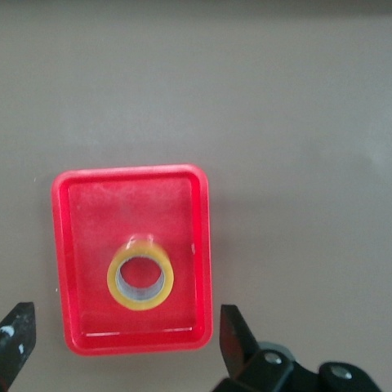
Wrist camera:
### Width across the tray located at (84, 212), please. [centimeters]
Best guess: 26.6 centimeters.

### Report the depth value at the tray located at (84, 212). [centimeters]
The tray located at (84, 212) sits about 56.5 centimeters away.

